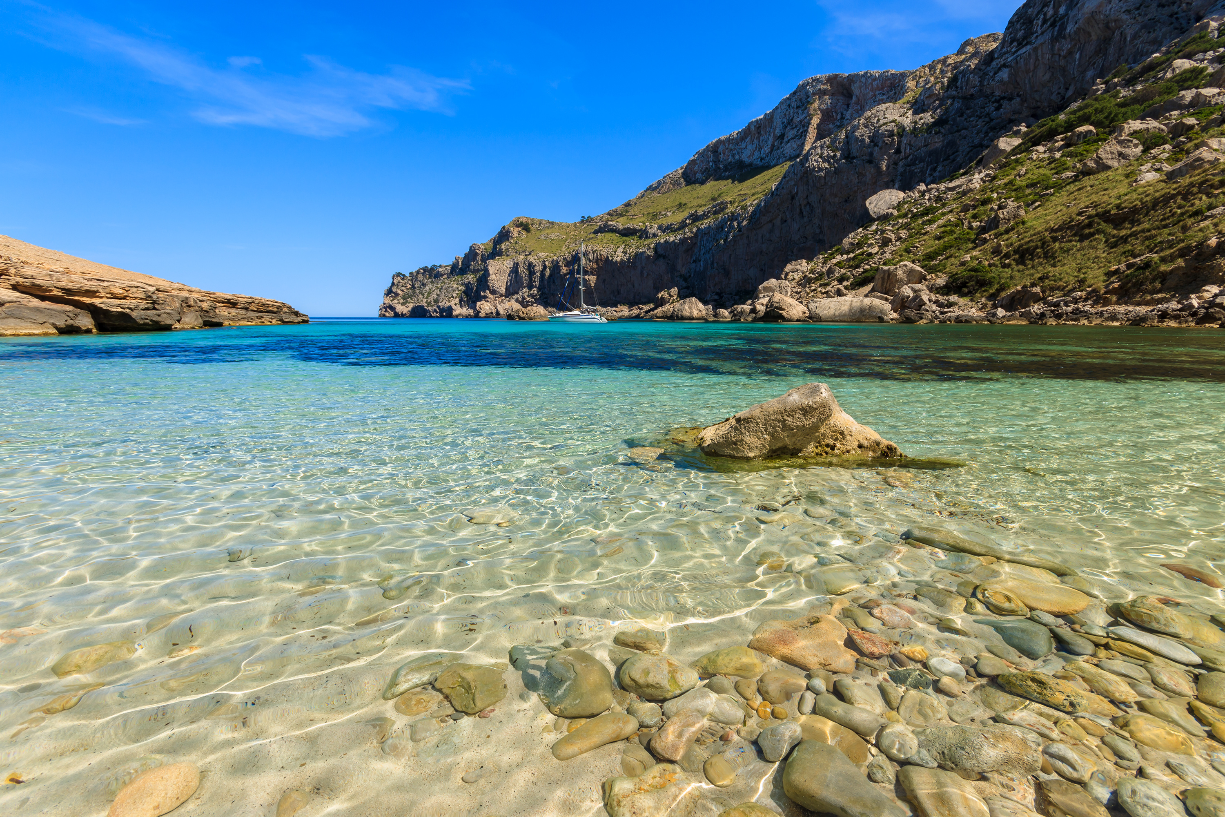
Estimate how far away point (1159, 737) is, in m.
2.13
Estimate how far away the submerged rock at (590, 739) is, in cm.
224.4
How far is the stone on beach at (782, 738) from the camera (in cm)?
219.1
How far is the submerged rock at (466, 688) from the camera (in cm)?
255.3
